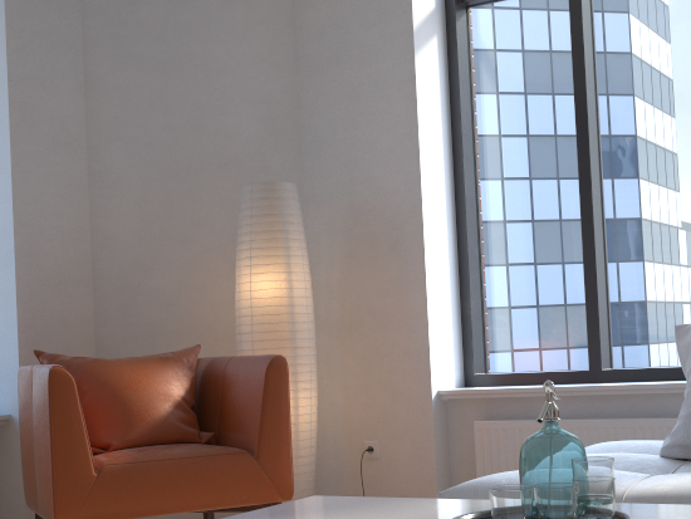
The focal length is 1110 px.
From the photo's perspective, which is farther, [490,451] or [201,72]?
[201,72]

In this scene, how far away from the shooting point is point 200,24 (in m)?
5.36

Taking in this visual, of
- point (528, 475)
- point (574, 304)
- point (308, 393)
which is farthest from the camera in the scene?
point (574, 304)

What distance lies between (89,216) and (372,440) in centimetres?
165

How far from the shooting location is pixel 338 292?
525 cm

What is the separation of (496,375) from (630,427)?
0.81 metres

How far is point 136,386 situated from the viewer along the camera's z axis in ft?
13.8

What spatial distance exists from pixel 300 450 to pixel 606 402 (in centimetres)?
132

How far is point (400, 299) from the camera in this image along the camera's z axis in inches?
200

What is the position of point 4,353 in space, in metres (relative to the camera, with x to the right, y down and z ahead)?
(-1.45, 0.40, 4.76)

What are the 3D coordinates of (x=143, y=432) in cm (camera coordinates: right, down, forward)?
(-74, 64, 409)

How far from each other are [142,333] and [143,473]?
1414mm

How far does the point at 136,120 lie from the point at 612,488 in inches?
147

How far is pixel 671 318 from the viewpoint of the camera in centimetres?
489

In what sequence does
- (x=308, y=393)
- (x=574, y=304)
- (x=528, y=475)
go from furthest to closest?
(x=574, y=304), (x=308, y=393), (x=528, y=475)

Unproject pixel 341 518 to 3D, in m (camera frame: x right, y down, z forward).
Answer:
(-0.01, 0.53, 2.25)

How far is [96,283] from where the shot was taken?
16.8 ft

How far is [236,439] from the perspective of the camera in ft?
13.6

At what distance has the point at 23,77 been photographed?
193 inches

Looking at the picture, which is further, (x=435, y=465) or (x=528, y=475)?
(x=435, y=465)

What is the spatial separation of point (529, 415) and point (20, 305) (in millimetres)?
2245

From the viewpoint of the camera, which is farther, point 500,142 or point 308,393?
point 500,142

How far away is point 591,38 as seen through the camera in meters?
5.13
